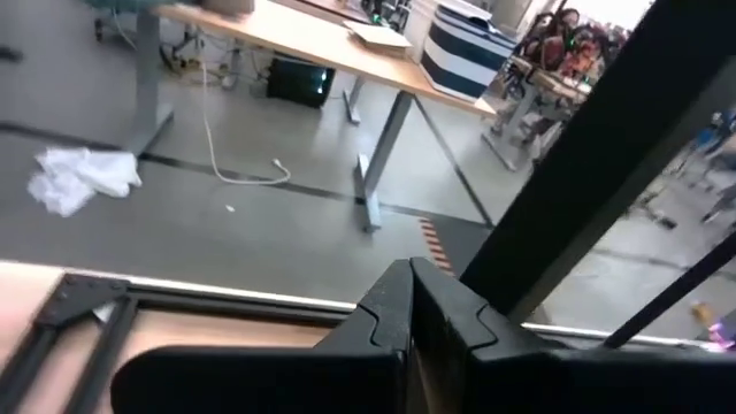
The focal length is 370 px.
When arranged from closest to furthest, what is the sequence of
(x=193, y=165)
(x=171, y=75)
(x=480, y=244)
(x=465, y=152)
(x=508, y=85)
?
1. (x=193, y=165)
2. (x=480, y=244)
3. (x=171, y=75)
4. (x=465, y=152)
5. (x=508, y=85)

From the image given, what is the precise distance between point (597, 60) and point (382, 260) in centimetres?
277.7

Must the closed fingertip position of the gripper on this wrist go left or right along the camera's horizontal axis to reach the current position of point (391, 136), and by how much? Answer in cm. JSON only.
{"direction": "right", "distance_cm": 10.2}

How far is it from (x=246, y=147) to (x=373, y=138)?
106.2 centimetres

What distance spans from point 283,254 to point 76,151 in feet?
3.390

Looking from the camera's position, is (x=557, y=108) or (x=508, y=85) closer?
(x=557, y=108)

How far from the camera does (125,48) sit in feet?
8.885

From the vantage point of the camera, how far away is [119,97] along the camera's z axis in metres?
2.179

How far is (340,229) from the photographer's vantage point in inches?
75.62

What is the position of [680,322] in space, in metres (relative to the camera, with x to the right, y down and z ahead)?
(1.931, 0.701, 2.299)

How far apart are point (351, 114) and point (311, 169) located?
1.018 m

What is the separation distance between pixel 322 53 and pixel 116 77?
67.09 inches

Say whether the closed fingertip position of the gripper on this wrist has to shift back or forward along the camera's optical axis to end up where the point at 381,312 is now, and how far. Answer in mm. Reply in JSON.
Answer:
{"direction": "back", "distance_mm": 38}

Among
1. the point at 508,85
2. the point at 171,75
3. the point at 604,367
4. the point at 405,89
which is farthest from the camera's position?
the point at 508,85

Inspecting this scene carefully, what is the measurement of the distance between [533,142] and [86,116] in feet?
12.163

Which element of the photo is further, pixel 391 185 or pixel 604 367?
pixel 391 185

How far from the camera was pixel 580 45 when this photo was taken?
3161 mm

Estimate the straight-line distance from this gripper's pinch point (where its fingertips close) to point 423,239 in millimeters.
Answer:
2006

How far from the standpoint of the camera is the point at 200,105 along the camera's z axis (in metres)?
2.451

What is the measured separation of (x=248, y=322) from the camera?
1.399 feet

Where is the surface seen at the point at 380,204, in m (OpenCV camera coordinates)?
(0.056, -0.036, 2.238)

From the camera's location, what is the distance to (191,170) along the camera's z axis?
188.9cm

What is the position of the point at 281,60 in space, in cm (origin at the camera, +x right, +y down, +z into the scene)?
(-68.0, -113.9, 282.4)

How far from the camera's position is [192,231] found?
1.572 meters

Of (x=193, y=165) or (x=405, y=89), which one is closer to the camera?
(x=405, y=89)

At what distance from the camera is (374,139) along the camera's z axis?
9.633 feet

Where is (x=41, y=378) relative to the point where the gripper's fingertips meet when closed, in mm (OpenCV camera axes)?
(-285, 122, 200)
